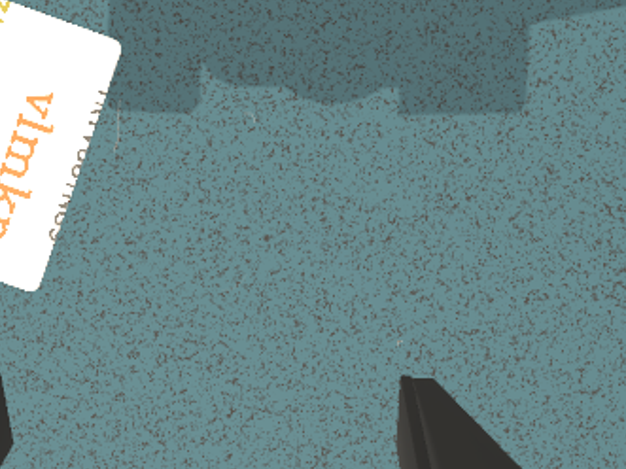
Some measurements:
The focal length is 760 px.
How far to go forward till I'm level with the card? 135 mm
How far to go forward till I'm level with point (x=386, y=396)? 105 mm
How far to go forward till I'm level with point (x=496, y=218)? 126 mm
Sideways and up-down adjustment to point the claw at the card? 83 mm to the left / 8 mm up
What is the lateral distance, with direction, from the gripper tips to point (x=496, y=218)? 77 mm to the right
